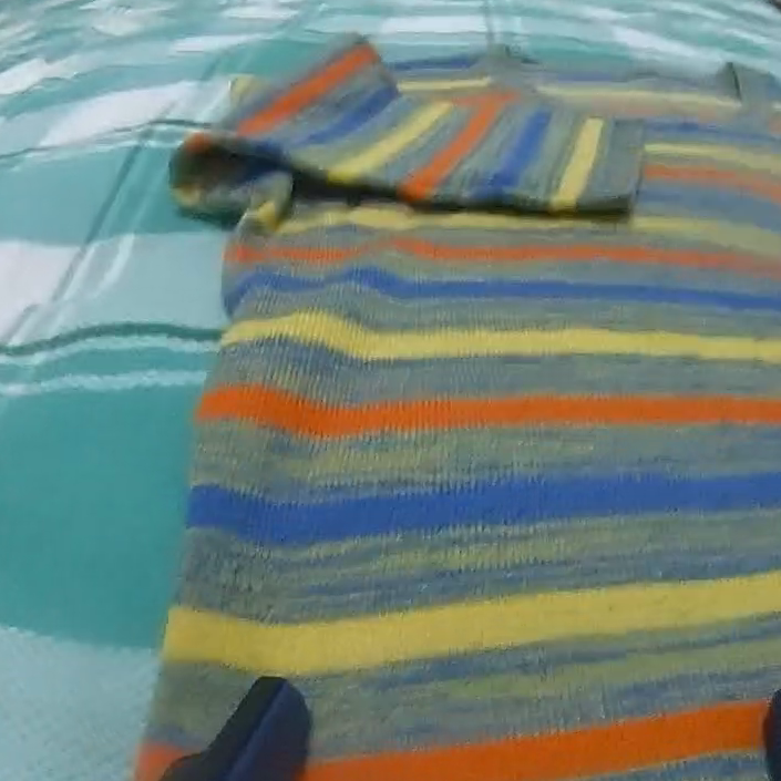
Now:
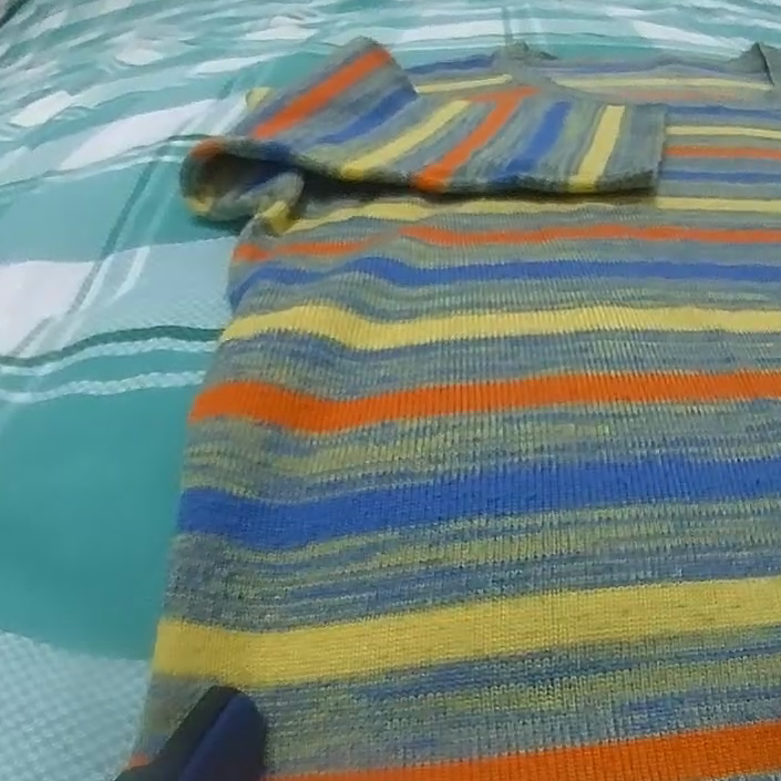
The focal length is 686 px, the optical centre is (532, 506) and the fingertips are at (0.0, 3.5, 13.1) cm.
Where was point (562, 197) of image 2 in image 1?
[543, 214]
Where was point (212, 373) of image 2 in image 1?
[215, 375]
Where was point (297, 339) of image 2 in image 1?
[298, 346]
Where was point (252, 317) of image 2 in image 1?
[252, 322]
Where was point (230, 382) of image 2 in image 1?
[235, 385]
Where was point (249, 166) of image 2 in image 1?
[239, 162]
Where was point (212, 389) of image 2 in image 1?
[216, 391]
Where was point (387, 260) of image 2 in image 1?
[379, 272]
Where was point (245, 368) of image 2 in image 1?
[248, 372]
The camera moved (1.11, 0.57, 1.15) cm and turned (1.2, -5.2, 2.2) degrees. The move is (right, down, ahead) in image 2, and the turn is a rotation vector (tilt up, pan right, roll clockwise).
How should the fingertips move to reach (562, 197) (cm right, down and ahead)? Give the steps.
Same point in image 1: (543, 214)
Lens distortion: large, but it mostly cancels out here
With the camera's turn undone = (543, 214) rotated by (-1.2, 5.2, -2.2) degrees = (594, 228)
Parallax in x = 594 − 562 = 32 px
Pixels from centre = 594 − 532 = 62 px
Depth = (focal length × move right − pixels from centre × move ahead) / parallax = (686 × 1.11 − 62 × 1.15) / 32 = (761.46 − 71.3) / 32 = 690.16 / 32 = 21.6 cm
Right of the camera ≈ 1.0 cm
Down from the camera ≈ -10.5 cm
From the fingertips = (right, down, depth) − fingertips = (1.0, -10.5, 21.6) − (0.0, 3.5, 13.1) = (1.0, -14.0, 8.5) cm
Between the fingers? no
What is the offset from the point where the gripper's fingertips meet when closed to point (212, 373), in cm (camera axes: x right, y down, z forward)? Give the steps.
Same point in image 1: (215, 375)
Lens distortion: large, but it mostly cancels out here
With the camera's turn undone = (215, 375) rotated by (-1.2, 5.2, -2.2) degrees = (284, 405)
Parallax in x = 284 − 212 = 72 px
Pixels from centre = 284 − 532 = -248 px
Depth = (focal length × move right − pixels from centre × move ahead) / parallax = (686 × 1.11 − (-248) × 1.15) / 72 = (761.46 − (-285.2)) / 72 = 1046.66 / 72 = 14.5 cm
Right of the camera ≈ -7.4 cm
Down from the camera ≈ -3.1 cm
From the fingertips = (right, down, depth) − fingertips = (-7.4, -3.1, 14.5) − (0.0, 3.5, 13.1) = (-7.4, -6.6, 1.4) cm
Between the fingers? no
